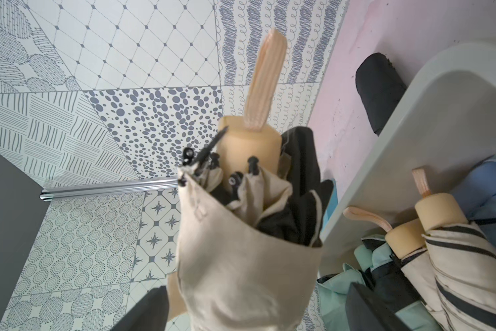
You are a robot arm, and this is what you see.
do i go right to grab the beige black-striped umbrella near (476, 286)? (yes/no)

Yes

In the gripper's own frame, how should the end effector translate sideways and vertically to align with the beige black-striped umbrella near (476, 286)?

Right by 13.4 cm, down by 3.1 cm.

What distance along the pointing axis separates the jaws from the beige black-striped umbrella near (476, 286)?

Approximately 3.0 cm.

